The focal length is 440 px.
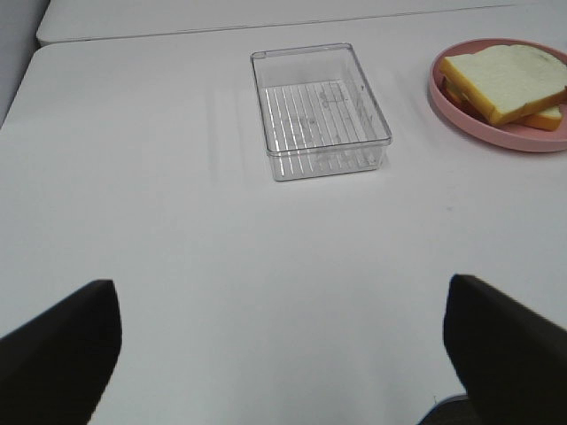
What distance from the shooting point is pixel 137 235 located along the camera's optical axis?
43.9 centimetres

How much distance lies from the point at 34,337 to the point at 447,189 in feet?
1.471

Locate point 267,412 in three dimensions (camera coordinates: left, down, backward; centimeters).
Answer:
(1.1, 16.4, -33.0)

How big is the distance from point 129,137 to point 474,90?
0.414m

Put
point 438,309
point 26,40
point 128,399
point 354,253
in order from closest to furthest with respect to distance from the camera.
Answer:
1. point 128,399
2. point 438,309
3. point 354,253
4. point 26,40

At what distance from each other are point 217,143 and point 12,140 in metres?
0.247

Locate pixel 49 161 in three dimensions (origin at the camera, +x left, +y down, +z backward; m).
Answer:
(0.268, -0.036, -0.508)

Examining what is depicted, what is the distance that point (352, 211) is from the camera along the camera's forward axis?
1.493ft

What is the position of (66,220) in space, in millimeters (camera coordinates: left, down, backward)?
(220, 29, -452)

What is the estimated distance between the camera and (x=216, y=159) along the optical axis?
507 mm

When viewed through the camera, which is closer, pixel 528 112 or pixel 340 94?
pixel 528 112

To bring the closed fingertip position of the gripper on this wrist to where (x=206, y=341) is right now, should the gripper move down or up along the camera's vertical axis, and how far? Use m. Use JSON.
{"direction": "down", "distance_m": 0.092}

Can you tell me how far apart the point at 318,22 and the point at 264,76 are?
0.187m

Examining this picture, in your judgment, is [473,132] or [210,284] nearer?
[210,284]

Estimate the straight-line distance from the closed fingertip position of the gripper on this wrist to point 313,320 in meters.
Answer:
0.269

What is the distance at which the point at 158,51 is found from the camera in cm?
65.5

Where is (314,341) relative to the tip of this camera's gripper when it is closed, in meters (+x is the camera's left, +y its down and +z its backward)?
(-0.028, 0.092, -0.244)

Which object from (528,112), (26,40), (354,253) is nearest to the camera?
(354,253)

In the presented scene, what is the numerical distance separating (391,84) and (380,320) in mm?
344

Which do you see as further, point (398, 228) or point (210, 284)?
point (398, 228)

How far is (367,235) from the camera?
435mm

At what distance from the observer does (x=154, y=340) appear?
368mm

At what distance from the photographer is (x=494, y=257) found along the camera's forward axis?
416 millimetres

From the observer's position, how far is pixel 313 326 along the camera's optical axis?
0.373m

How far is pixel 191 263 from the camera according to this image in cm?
41.6

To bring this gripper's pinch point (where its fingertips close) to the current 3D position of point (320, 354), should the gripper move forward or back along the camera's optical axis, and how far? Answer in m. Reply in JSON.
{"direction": "forward", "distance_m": 0.237}

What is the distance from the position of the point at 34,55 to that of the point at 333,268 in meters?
0.553
